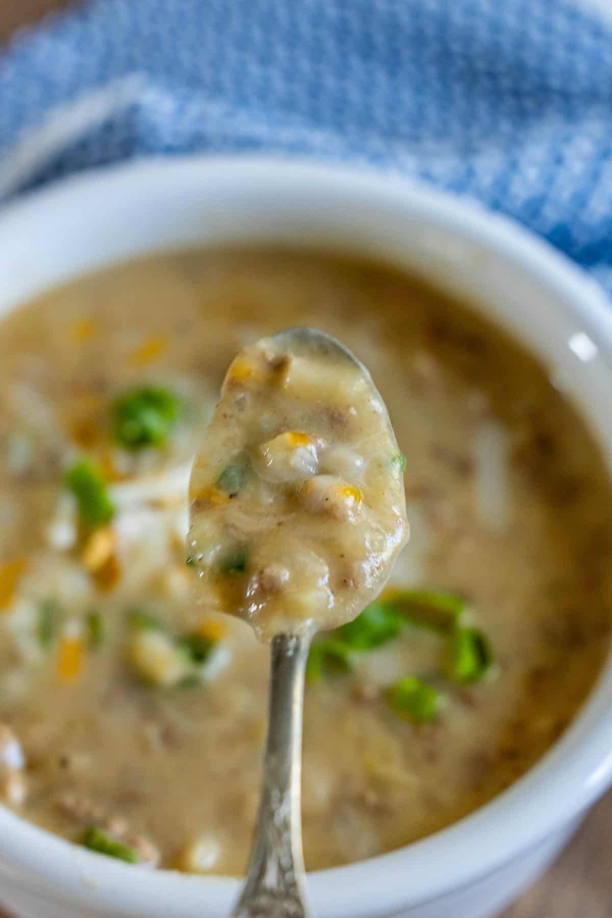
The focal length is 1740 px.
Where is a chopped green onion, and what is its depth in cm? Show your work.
Pixel: (429, 608)
Edges: (380, 601), (464, 613)
Size in pixels = √((464 − 380)² + (613 − 601)²) = 85 px
Physical size ≈ 1.9 cm
Depth = focal length × physical size ÷ size in pixels = 1740 × 1.9 ÷ 85 = 38.9 cm
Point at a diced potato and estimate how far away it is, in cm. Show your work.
Pixel: (288, 457)
Edges: (257, 464), (316, 450)
Size in pixels = √((316 − 257)² + (464 − 450)²) = 61 px
Physical size ≈ 1.0 cm
Depth = focal length × physical size ÷ size in pixels = 1740 × 1.0 ÷ 61 = 28.5 cm
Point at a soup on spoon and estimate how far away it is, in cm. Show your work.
Pixel: (297, 488)
Edges: (288, 632), (305, 329)
Size in pixels = √((305 − 288)² + (632 − 329)²) = 303 px
Physical size ≈ 5.1 cm
Depth = focal length × physical size ÷ size in pixels = 1740 × 5.1 ÷ 303 = 29.3 cm
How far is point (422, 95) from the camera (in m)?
0.505
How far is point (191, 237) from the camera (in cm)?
47.4
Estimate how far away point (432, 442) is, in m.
0.433
